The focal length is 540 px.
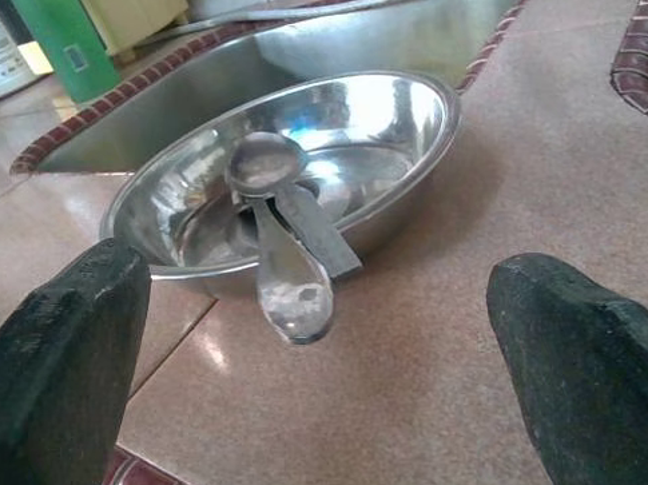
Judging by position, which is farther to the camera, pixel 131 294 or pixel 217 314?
pixel 217 314

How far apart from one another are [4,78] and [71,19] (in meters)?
0.347

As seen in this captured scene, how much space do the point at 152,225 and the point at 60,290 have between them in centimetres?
14.0

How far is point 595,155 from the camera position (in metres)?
0.184

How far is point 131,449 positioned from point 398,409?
0.237ft

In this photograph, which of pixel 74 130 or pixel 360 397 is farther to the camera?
pixel 74 130

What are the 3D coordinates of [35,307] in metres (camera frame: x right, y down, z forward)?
(-0.039, 0.009, 0.070)

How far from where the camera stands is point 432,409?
12.3 centimetres

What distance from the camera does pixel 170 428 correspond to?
0.467 feet

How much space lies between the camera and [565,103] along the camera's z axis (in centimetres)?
21.9

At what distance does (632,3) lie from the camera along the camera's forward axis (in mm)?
281

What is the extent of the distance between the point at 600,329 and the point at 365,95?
178mm

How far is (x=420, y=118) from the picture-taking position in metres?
0.207

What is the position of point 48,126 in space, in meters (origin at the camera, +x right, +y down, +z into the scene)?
(-0.274, -0.116, 0.517)

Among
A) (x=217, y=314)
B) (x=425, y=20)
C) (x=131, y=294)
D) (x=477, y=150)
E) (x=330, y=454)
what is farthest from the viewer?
(x=425, y=20)

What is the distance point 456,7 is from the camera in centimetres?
47.4

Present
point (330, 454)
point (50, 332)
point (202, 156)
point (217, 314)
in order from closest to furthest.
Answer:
point (50, 332) → point (330, 454) → point (217, 314) → point (202, 156)

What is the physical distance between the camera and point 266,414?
136mm

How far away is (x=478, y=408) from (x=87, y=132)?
19.60 inches

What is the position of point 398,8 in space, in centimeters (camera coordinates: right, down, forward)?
(6.8, -21.6, 50.2)

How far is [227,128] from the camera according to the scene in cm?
24.7

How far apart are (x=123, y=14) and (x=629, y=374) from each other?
672 mm

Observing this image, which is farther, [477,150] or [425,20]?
[425,20]
